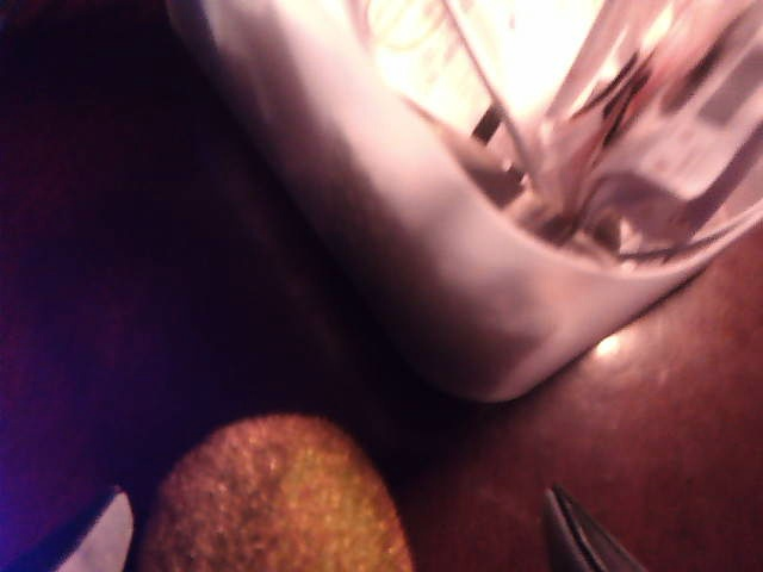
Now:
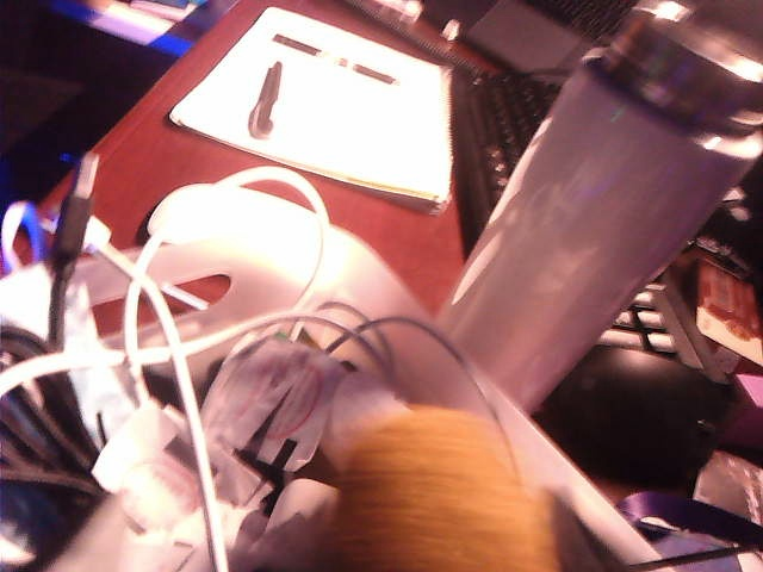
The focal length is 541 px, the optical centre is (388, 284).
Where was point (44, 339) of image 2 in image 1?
out of view
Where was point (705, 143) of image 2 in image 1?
out of view
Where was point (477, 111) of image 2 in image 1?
out of view
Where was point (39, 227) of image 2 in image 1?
out of view
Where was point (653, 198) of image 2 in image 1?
out of view
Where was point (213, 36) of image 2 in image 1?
out of view
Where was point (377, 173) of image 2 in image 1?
out of view
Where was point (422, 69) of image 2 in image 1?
out of view
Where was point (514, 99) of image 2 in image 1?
out of view
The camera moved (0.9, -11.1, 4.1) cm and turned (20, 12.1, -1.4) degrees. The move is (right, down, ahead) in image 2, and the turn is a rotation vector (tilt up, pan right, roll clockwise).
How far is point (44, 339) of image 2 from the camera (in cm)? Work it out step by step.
Same point in image 1: out of view, so can't triangulate
Depth by eye ≈ 15.3 cm
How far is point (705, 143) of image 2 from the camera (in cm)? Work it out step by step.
Same point in image 1: out of view, so can't triangulate
Depth by eye ≈ 16.0 cm
